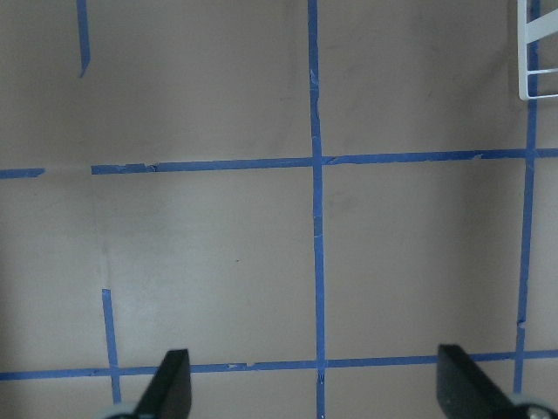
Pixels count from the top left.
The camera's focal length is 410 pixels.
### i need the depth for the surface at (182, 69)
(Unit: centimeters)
43.5 cm

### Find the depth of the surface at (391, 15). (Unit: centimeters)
42.9 cm

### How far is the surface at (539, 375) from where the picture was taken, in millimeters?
488 mm

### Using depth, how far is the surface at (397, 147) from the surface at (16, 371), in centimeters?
51.9 cm

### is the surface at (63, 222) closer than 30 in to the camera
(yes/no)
yes

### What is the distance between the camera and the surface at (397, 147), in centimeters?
44.8 cm

